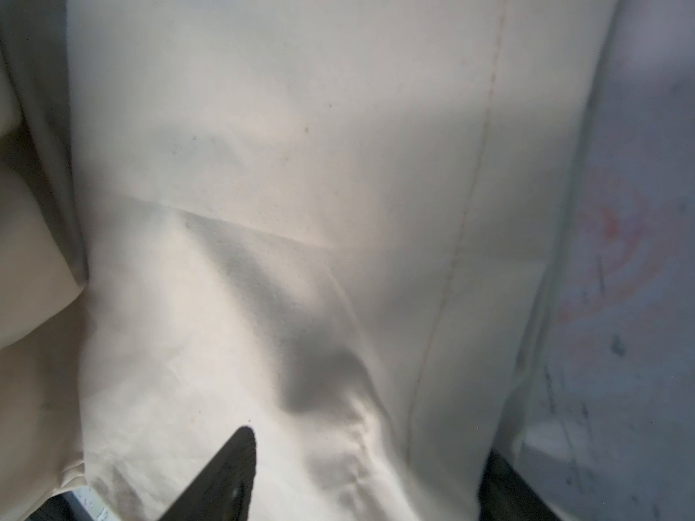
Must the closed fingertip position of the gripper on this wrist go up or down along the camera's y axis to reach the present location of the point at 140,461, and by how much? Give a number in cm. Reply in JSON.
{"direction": "down", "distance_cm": 5.0}

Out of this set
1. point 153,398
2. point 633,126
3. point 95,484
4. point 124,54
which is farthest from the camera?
point 95,484

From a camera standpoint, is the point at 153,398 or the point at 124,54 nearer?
the point at 124,54

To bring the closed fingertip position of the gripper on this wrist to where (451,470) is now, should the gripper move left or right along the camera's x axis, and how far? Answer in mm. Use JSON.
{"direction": "right", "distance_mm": 34}

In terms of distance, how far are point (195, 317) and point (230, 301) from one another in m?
0.022

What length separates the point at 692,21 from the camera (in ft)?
0.214

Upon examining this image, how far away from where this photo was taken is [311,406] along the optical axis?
11.4 centimetres

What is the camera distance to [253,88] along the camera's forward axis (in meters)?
0.094

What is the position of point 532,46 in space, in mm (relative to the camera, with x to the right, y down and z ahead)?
(44, -48, 72)

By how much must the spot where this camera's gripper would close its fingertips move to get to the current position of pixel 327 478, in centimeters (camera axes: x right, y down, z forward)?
(-0.8, 2.9, 2.3)

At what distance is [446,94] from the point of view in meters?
0.075

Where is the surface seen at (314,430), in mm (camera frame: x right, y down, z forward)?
(-13, 64, 115)

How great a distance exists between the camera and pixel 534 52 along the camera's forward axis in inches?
2.83

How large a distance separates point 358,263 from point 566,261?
57 millimetres

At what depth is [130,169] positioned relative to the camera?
0.124 m

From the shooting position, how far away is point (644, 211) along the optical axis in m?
0.071

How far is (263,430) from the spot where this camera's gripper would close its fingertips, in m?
0.049

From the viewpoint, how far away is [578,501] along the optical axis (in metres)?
0.081

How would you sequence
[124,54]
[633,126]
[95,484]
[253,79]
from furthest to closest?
1. [95,484]
2. [124,54]
3. [253,79]
4. [633,126]

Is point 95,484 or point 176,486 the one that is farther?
point 95,484

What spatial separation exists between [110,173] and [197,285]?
65 mm

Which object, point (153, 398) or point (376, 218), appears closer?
point (376, 218)

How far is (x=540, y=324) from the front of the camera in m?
0.083

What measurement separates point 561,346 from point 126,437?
21.0 centimetres

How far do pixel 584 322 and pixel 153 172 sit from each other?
0.505 feet

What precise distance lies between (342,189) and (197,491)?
0.262 feet

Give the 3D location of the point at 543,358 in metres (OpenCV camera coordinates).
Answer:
(0.056, 0.026, 0.083)
